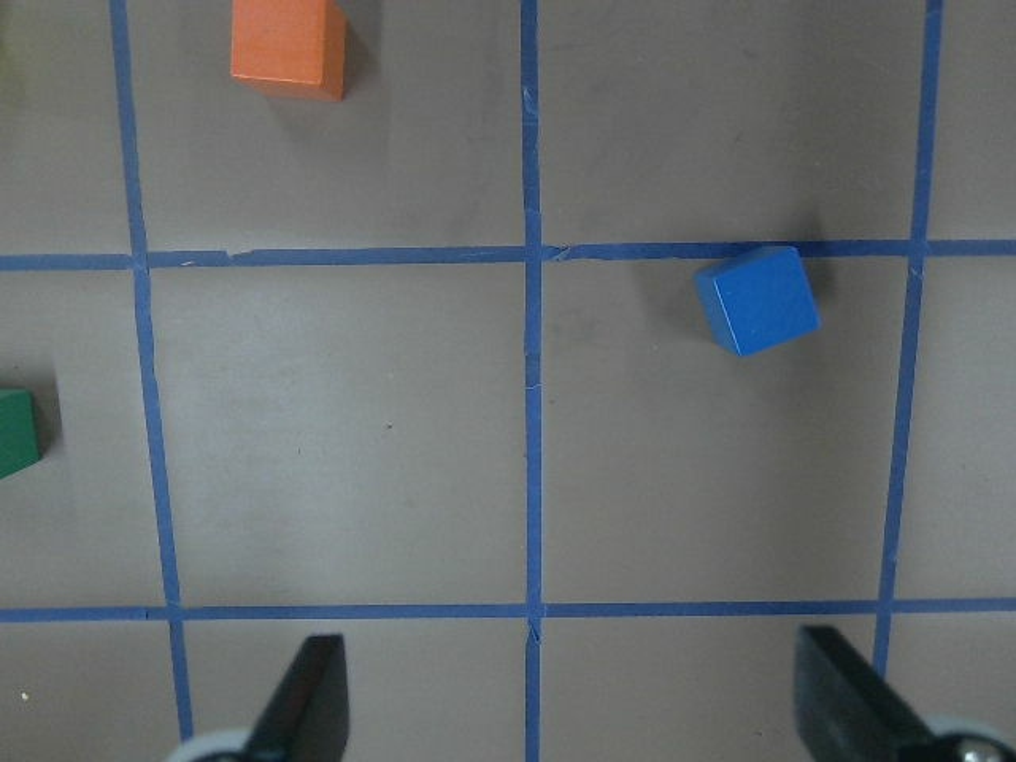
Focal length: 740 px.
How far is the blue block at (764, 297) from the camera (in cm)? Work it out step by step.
Real size ≈ 5.6 cm
Endpoints: (708, 318), (807, 282)
Size in the image = √((807 − 708)² + (318 − 282)²) = 105 px
Distance = focal length × real size ÷ size in the image = 740 × 5.6 ÷ 105 = 39.5 cm
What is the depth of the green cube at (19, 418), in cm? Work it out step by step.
Real size ≈ 5.0 cm
Endpoints: (19, 389), (19, 469)
Size in the image = 469 − 389 = 80 px
Distance = focal length × real size ÷ size in the image = 740 × 5.0 ÷ 80 = 46.2 cm
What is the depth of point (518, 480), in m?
0.479
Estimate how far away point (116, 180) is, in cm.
44.8
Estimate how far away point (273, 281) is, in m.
0.457
